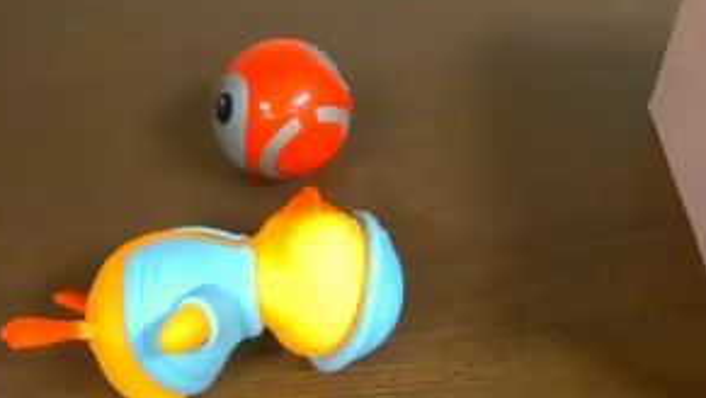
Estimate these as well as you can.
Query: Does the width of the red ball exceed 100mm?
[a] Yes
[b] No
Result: [b]
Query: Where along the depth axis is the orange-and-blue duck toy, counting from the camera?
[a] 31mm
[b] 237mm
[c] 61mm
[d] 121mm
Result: [b]
